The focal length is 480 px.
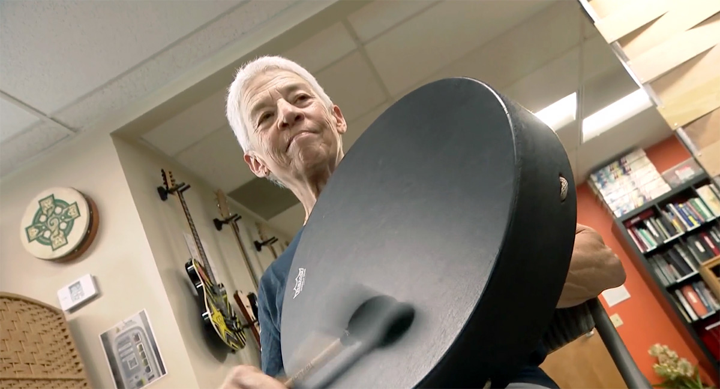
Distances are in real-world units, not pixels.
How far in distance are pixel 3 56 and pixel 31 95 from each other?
20 cm

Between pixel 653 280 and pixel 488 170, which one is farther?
pixel 653 280

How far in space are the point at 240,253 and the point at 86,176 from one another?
0.90 m

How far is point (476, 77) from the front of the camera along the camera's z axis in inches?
104

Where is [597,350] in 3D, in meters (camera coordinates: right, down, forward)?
(1.60, 1.05, 3.25)

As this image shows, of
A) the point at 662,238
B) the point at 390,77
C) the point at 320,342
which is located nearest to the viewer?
the point at 320,342

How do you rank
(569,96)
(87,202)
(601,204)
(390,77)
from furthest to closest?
(601,204) > (569,96) > (390,77) > (87,202)

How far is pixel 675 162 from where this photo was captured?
4285mm

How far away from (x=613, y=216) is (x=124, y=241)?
3845 millimetres

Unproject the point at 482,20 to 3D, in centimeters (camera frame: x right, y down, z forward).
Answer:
(58, -82, 228)

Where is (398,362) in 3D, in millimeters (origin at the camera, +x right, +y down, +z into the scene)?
(32, 140, 402)

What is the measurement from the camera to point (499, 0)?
2.20 metres

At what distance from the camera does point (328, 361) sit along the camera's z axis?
457mm

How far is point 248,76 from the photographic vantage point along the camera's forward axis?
1028mm

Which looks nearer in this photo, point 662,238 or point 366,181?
point 366,181

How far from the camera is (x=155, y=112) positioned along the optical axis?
2.03 meters

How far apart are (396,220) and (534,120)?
0.53 ft

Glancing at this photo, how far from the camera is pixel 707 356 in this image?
11.8 feet

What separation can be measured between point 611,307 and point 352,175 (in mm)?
4408

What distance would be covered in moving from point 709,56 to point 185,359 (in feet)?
6.32

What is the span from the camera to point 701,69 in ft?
4.73

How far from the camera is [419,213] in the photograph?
464 millimetres

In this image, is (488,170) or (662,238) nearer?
(488,170)
